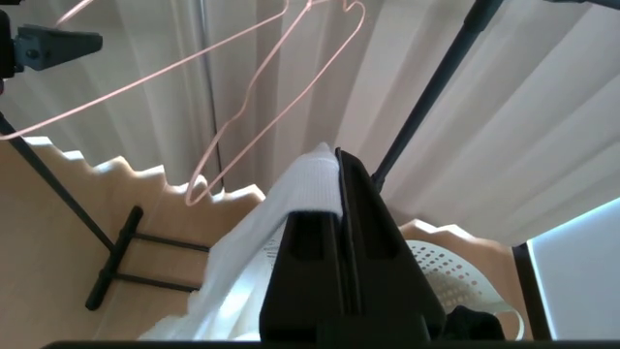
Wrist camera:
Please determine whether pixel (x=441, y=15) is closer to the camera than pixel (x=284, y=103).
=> Yes
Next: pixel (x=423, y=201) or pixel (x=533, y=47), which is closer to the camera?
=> pixel (x=533, y=47)
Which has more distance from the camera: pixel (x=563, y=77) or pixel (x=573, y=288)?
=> pixel (x=573, y=288)
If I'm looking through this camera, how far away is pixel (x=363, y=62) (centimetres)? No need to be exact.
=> 80
